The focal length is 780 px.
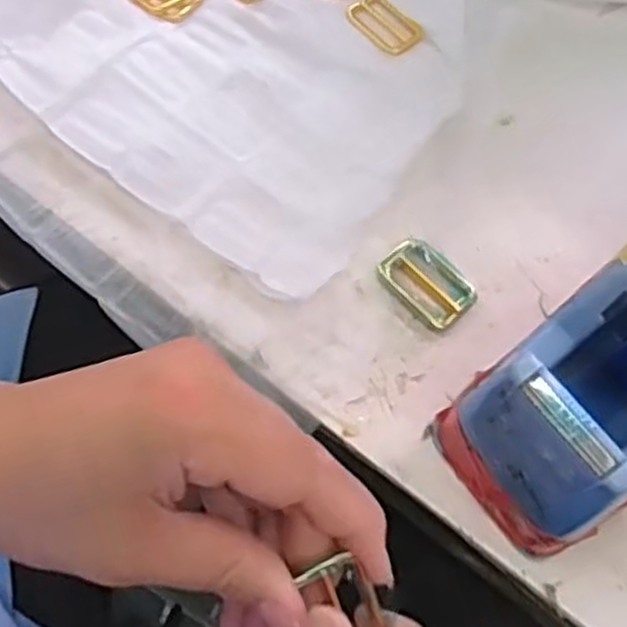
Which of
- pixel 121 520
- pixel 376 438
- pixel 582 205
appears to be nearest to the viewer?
pixel 121 520

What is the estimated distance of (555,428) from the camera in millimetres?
299

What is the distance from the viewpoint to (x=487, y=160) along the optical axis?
1.415 ft

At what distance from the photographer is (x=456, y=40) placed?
451 millimetres

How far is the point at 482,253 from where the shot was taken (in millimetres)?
416

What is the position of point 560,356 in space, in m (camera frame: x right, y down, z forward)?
(0.105, 0.016, 0.350)

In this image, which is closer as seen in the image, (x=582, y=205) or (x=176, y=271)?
(x=176, y=271)

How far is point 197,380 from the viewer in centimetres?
26.3

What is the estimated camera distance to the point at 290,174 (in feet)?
1.386

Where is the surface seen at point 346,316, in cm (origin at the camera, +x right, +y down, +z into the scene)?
(1.6, 0.0, 40.2)

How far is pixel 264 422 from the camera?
0.858 ft

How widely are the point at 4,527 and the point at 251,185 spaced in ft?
0.709

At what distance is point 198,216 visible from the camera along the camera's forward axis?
408 mm

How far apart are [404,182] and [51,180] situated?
0.637 ft

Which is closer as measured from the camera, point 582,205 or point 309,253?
point 309,253

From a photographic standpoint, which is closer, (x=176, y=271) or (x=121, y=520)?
(x=121, y=520)

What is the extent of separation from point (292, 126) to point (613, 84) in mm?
199

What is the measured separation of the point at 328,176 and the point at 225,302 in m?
0.088

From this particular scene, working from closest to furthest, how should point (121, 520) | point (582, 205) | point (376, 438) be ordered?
point (121, 520), point (376, 438), point (582, 205)

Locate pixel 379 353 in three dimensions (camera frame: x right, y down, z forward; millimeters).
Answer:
(32, 18, 397)

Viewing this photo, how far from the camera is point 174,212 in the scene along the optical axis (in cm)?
40.5

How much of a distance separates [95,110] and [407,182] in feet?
0.578

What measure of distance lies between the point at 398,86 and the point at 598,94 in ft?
0.406
